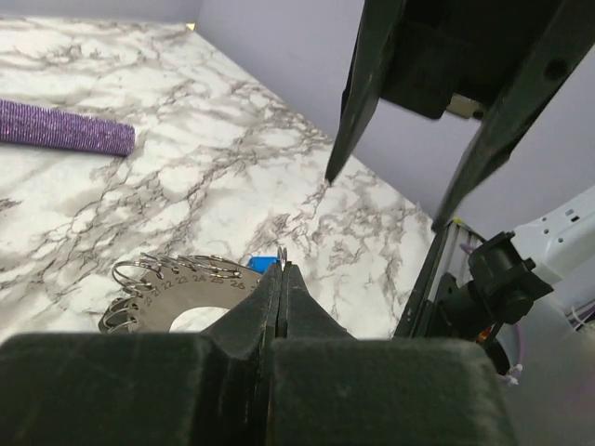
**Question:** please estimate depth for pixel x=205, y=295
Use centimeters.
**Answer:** 34.6 centimeters.

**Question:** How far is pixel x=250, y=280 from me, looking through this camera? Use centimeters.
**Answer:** 38.4 centimeters.

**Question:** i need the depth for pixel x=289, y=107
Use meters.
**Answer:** 0.773 meters.

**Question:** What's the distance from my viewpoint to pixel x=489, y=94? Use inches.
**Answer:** 7.6 inches.

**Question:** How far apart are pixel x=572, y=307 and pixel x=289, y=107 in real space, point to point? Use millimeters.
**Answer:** 697 millimeters.

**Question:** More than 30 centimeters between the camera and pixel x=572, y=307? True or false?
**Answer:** True.

